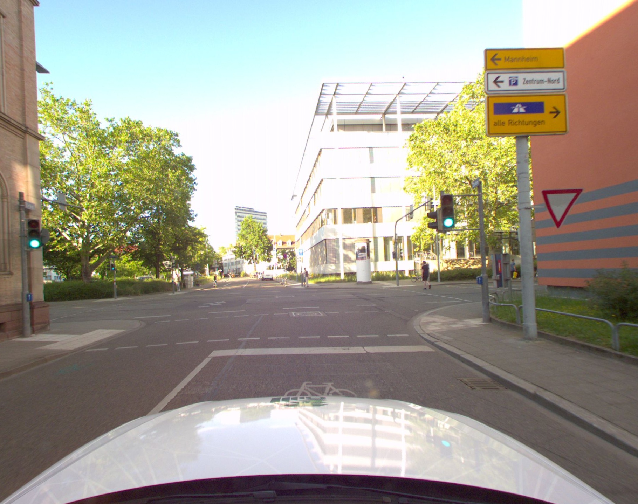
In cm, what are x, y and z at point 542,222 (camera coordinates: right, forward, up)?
(768, 1249, 98)

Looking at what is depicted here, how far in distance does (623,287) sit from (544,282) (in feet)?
20.1

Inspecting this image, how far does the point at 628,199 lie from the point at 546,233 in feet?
9.13

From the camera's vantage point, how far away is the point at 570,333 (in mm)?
6224

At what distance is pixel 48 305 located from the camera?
9.80m

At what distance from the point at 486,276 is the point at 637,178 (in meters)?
4.73

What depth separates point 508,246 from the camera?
46.9 meters

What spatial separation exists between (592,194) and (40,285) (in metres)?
16.7

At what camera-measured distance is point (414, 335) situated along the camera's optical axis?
8.01m

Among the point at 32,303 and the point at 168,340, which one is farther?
the point at 32,303

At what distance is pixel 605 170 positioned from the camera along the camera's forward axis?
33.9ft

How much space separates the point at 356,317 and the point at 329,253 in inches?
1262

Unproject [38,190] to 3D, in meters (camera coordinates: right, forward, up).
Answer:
(-8.62, 9.83, 1.86)

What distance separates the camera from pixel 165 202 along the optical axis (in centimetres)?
2771

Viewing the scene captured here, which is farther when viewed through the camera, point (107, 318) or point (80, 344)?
point (107, 318)

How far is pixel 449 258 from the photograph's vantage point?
40.3 m

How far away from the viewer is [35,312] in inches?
364

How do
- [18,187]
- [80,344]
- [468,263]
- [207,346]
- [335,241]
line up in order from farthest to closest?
[335,241] → [468,263] → [18,187] → [80,344] → [207,346]

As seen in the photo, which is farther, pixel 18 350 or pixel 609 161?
pixel 609 161

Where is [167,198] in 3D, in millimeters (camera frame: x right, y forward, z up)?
(-12547, 27251, 4372)

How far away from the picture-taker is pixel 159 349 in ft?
23.0

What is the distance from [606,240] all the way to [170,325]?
43.2 ft

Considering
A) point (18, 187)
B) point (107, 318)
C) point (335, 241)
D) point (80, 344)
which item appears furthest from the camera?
point (335, 241)
